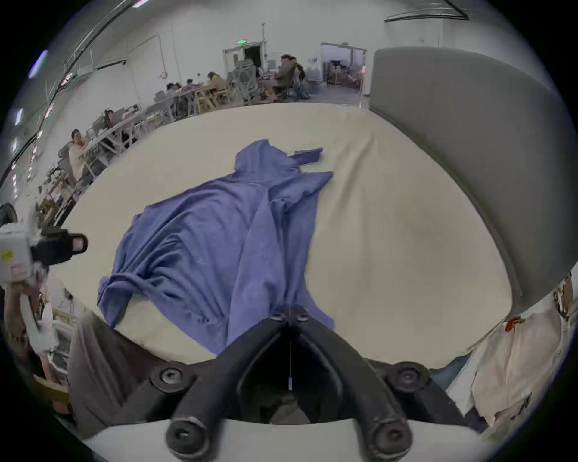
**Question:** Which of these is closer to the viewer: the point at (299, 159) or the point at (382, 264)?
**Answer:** The point at (382, 264).

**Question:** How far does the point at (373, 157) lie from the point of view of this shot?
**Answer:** 18.1 inches.

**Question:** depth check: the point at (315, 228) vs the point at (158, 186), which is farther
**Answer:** The point at (158, 186).

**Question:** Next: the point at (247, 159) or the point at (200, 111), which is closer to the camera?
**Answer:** The point at (247, 159).

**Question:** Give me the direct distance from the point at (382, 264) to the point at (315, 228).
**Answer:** 5.0 inches.

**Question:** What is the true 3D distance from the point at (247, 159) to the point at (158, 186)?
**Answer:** 11.9 inches.

